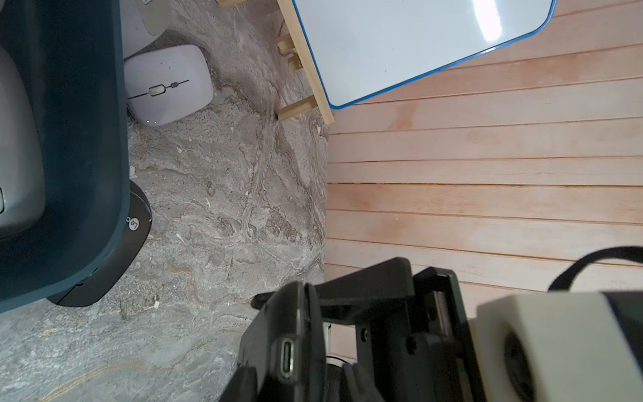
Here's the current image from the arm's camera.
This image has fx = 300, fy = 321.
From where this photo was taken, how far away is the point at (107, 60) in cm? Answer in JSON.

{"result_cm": 17.2}

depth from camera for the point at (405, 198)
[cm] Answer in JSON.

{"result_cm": 73.0}

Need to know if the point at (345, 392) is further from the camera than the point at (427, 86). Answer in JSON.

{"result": false}

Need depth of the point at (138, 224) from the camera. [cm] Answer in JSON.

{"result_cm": 24.5}

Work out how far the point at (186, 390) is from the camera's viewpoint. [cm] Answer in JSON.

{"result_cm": 32.4}

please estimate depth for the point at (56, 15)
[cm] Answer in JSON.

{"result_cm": 18.0}

